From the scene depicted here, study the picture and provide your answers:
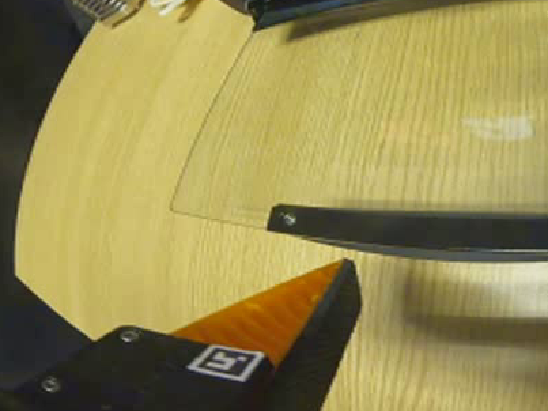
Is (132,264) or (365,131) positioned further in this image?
(132,264)

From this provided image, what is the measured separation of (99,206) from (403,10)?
0.337 metres

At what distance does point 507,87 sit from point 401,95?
0.057 meters

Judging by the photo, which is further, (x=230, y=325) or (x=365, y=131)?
(x=365, y=131)

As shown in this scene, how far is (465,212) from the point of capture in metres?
0.181

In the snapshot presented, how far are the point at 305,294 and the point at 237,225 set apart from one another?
144mm

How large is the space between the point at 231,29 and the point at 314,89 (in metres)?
0.146

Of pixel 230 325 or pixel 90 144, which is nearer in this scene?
pixel 230 325

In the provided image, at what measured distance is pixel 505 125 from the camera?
17.8cm

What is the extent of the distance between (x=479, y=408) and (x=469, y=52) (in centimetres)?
19.7

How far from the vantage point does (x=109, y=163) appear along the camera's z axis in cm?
42.7

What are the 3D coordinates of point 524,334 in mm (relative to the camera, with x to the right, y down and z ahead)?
(91, 63, 151)

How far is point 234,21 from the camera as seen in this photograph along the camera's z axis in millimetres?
359

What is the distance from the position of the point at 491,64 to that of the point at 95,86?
19.41 inches

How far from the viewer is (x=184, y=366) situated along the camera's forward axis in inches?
3.76

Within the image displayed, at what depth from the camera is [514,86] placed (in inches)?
7.00

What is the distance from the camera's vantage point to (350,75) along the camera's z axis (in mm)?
243

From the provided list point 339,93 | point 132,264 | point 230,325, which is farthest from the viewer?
point 132,264

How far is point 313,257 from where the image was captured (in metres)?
0.233

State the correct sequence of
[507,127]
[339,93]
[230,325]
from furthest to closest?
[339,93] > [507,127] > [230,325]

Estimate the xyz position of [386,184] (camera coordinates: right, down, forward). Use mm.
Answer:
(55, -12, 213)

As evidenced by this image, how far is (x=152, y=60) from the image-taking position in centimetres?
44.2

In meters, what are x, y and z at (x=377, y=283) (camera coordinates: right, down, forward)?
(0.045, 0.042, 0.200)
